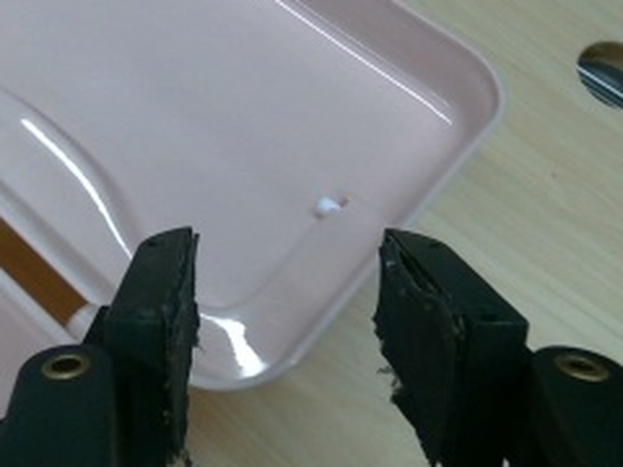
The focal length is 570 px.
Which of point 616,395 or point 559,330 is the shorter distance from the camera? Point 616,395
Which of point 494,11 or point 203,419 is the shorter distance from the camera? Point 203,419
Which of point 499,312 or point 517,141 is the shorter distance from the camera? Point 499,312
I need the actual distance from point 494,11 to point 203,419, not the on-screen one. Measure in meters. 0.293 m
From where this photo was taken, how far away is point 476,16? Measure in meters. 0.357 m
